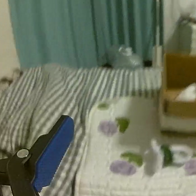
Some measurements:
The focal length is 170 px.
camera to the grey checked blanket at (24, 107) distance pls
Measure in millimeters. Roughly is fine. Number only.
Answer:
525
Estimate depth: the white cloth at (188, 92). Measure in millimeters. Roughly is fine. Number only.
Answer:
376
At what distance from the camera does the flowered quilt at (165, 194) appear, in millimeters? Roughly is fine. Number only.
Answer:
251
Taking 3000 millimeters as the threshold, is the spot at (60, 48) beyond it from the camera? Return a boolean.
Answer:
False
Which of these two is further from the camera: the spot at (122, 10), the spot at (112, 86)?
Answer:
spot at (122, 10)
